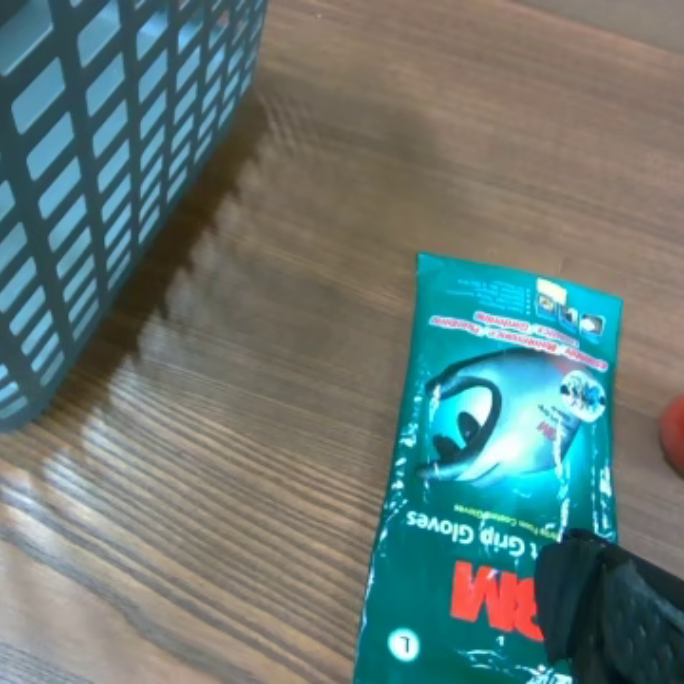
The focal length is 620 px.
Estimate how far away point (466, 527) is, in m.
0.340
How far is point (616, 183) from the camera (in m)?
0.488
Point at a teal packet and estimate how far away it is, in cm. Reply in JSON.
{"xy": [500, 472], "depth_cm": 35.6}
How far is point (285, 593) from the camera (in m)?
0.335
